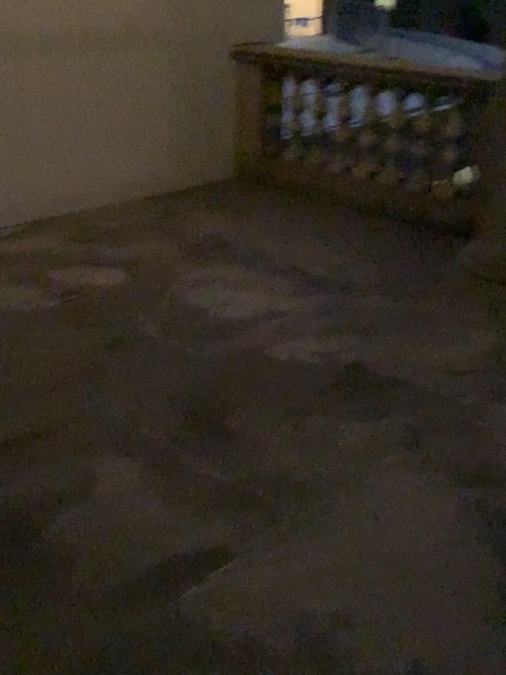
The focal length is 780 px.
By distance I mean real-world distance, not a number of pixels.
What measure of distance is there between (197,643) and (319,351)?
1.67m

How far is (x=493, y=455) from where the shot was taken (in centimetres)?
275

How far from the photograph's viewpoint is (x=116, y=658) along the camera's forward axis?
6.36 ft

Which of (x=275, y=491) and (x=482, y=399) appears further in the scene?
(x=482, y=399)

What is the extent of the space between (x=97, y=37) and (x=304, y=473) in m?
3.42

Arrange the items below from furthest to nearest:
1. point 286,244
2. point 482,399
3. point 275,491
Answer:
point 286,244, point 482,399, point 275,491

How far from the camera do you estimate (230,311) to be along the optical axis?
3.82m

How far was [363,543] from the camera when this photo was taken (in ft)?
7.66

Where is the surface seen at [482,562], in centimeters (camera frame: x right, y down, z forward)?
(66, 65, 227)

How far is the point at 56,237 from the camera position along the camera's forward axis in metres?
4.81

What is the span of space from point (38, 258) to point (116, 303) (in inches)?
31.8

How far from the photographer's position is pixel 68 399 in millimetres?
3048

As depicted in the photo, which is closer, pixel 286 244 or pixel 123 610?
pixel 123 610

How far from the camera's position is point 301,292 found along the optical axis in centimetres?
402

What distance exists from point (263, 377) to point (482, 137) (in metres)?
1.72

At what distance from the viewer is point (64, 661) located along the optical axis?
1.93 metres

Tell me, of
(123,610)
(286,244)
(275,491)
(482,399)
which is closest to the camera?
(123,610)

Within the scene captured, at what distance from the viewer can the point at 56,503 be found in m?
2.47

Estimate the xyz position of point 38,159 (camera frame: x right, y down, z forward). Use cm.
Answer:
(-134, -111, 490)

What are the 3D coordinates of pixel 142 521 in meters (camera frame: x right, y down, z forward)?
(-0.33, 0.55, 2.40)

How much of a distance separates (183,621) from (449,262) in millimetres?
2880

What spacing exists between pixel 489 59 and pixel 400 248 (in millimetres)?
1233

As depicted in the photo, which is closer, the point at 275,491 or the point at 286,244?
the point at 275,491
